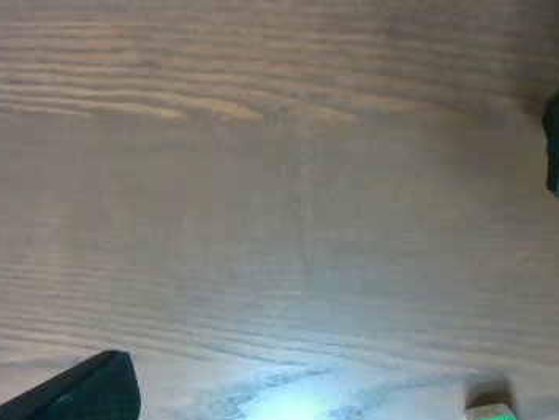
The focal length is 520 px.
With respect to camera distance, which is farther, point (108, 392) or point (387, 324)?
point (387, 324)

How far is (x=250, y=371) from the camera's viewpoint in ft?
1.239

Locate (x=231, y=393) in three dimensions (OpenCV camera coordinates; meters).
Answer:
(-0.032, 0.130, 0.379)

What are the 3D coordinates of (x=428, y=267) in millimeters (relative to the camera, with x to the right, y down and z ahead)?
(106, 41, 357)

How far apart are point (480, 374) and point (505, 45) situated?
0.242m

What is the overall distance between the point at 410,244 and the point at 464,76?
133 mm

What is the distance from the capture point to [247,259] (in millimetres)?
389

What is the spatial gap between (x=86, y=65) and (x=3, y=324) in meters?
0.207

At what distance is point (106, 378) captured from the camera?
0.306 feet

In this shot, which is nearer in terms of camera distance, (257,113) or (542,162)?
(542,162)

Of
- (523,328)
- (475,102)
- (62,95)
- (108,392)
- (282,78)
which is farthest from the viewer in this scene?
(62,95)

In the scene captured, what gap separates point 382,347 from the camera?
358 millimetres

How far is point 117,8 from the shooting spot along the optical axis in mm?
440

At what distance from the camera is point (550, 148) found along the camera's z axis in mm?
257

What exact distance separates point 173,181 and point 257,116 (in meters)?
0.080

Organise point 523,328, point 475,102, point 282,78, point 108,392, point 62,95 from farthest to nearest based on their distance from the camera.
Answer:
point 62,95 > point 282,78 > point 475,102 > point 523,328 > point 108,392

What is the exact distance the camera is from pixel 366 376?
0.358 meters

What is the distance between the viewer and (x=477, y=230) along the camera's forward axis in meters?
0.352

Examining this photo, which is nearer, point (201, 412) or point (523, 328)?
point (523, 328)

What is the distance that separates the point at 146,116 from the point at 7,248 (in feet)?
0.478

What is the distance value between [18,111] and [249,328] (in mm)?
256

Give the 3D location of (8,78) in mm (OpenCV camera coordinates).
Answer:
(-215, -107, 453)

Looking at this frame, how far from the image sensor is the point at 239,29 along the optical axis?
1.357 feet
